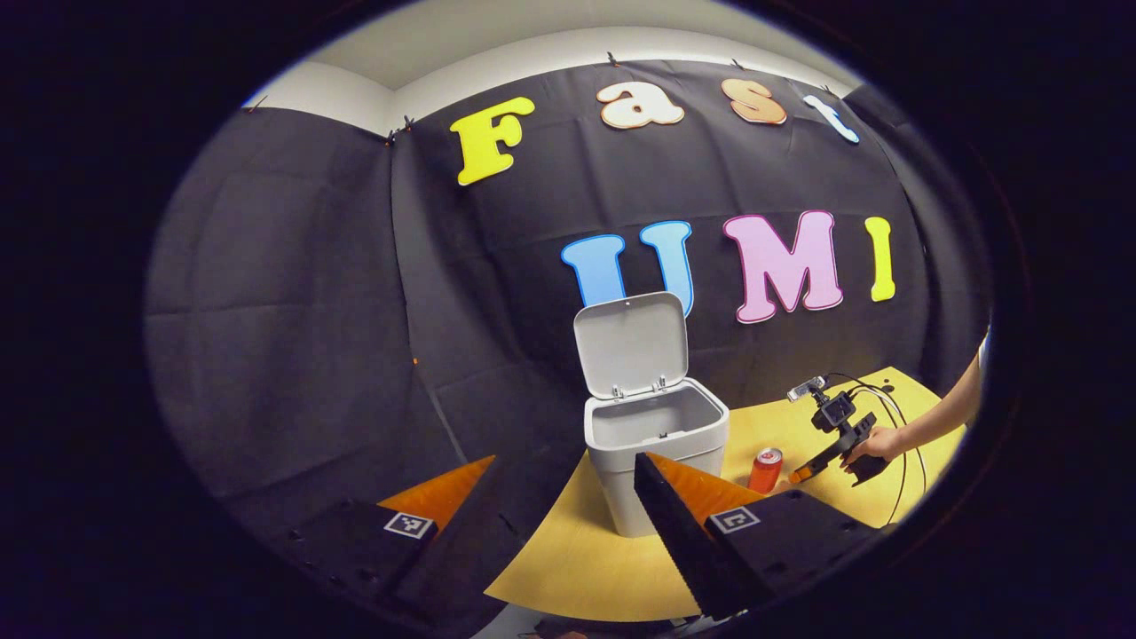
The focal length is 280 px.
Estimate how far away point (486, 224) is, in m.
0.73
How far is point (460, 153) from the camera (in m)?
0.66
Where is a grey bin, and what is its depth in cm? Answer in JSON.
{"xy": [652, 411], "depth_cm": 54.9}
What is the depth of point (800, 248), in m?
0.53
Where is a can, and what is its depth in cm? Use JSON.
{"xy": [767, 462], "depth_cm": 38.1}
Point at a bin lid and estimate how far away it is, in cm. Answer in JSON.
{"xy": [633, 327], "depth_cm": 48.7}
